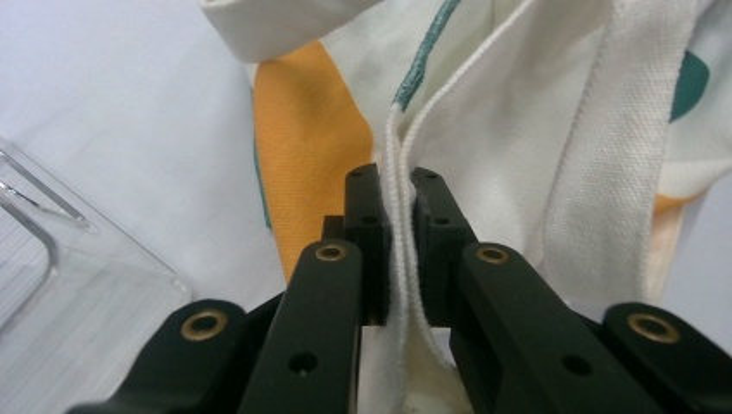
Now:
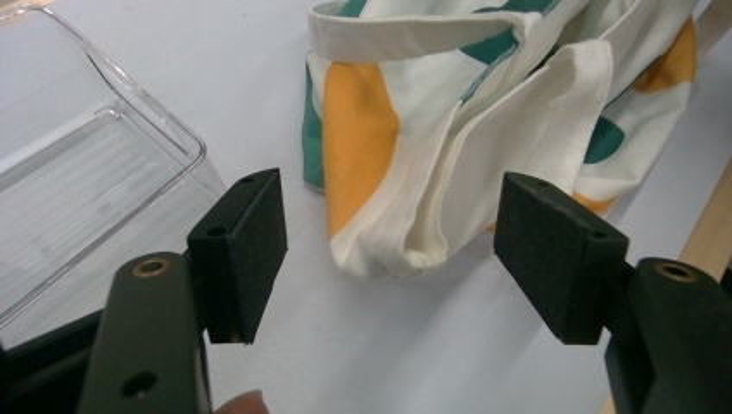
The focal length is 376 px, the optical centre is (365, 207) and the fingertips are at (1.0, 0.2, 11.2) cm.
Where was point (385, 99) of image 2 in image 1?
[346, 99]
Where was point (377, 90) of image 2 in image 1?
[329, 90]
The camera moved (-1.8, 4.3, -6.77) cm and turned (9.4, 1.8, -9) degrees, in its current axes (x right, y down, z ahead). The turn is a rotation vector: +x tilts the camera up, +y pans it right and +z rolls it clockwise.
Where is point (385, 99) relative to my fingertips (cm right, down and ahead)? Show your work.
Match in image 1: (346, 99)
Lens distortion: small
Without the rotation = (346, 99) rotated by (-9.4, -1.8, 9) degrees = (347, 161)
Parallax in y = 161 - 99 = 62 px
Pixels from centre = 161 - 207 = -46 px
Depth = (focal length · move down - pixels from centre · move ahead) / parallax = (376 · 4.3 - (-46) · (-6.77)) / 62 = (1616.8 - 311.42) / 62 = 1305.38 / 62 = 21.1 cm
Right of the camera = (x - centre x) · depth / focal length = (385 - 365) · 21.1 / 376 = 1.1 cm
Down from the camera = (y - centre y) · depth / focal length = (99 - 207) · 21.1 / 376 = -6.1 cm
Offset = (right, down, depth) - fingertips = (1.1, -6.1, 21.1) - (1.0, 0.2, 11.2) = (0.1, -6.3, 9.9) cm
Is that point where the fingertips would close? no
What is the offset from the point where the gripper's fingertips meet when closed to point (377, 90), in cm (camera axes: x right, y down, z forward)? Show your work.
Match in image 1: (329, 90)
Lens distortion: small
Without the rotation = (329, 90) rotated by (-9.4, -1.8, 9) degrees = (332, 150)
Parallax in y = 150 - 90 = 60 px
Pixels from centre = 150 - 207 = -57 px
Depth = (focal length · move down - pixels from centre · move ahead) / parallax = (376 · 4.3 - (-57) · (-6.77)) / 60 = (1616.8 - 385.89) / 60 = 1230.91 / 60 = 20.5 cm
Right of the camera = (x - centre x) · depth / focal length = (377 - 365) · 20.5 / 376 = 0.7 cm
Down from the camera = (y - centre y) · depth / focal length = (90 - 207) · 20.5 / 376 = -6.4 cm
Offset = (right, down, depth) - fingertips = (0.7, -6.4, 20.5) - (1.0, 0.2, 11.2) = (-0.3, -6.6, 9.3) cm
Is that point where the fingertips would close? no
